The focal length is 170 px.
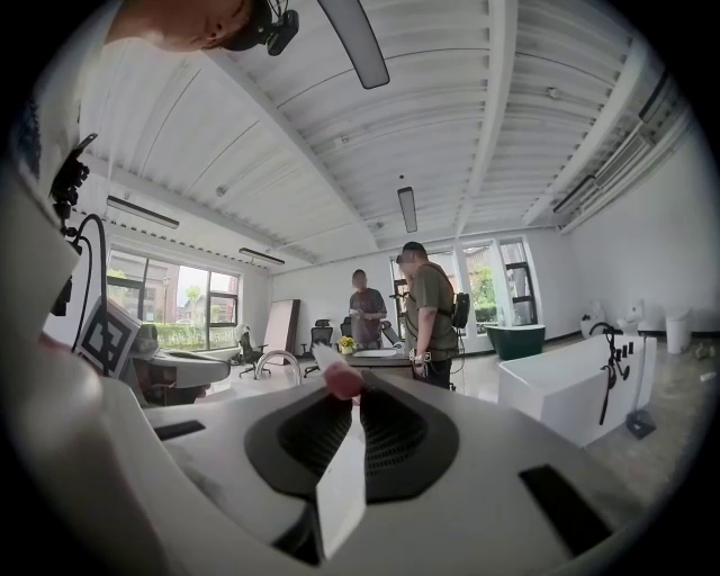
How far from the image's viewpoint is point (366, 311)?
73.45 inches

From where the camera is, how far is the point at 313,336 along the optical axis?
320.6cm

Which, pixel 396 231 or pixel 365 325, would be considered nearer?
pixel 365 325

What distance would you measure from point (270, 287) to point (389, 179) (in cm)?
400.5

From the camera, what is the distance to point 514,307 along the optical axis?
2.381 metres

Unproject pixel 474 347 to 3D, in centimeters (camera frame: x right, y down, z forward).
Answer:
(211.2, 111.0, 269.6)

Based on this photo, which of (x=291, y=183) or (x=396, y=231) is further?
(x=396, y=231)

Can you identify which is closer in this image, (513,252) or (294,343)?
(513,252)

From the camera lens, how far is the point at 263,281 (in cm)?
418.0

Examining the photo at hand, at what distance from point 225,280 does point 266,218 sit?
8.135 feet

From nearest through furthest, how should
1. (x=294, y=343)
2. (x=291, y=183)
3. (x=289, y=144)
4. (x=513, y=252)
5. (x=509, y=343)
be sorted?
(x=289, y=144), (x=291, y=183), (x=509, y=343), (x=513, y=252), (x=294, y=343)

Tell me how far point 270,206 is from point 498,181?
307.5cm

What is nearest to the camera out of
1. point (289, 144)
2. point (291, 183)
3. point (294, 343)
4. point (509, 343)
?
point (289, 144)

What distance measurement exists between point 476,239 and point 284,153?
3405 millimetres

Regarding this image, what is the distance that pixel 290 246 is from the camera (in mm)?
3138

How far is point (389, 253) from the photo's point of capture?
3.520 meters

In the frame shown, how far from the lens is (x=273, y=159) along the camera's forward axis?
128.1 centimetres

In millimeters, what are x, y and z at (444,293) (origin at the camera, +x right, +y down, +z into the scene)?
(526, 37, 984)

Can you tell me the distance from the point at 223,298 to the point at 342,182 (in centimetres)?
381.5

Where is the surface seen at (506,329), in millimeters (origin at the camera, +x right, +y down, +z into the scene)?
(2137, 611, 1977)

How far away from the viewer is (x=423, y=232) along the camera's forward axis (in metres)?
3.127

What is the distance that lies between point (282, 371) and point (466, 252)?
169.13 inches

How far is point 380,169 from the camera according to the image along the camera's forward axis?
1619 millimetres
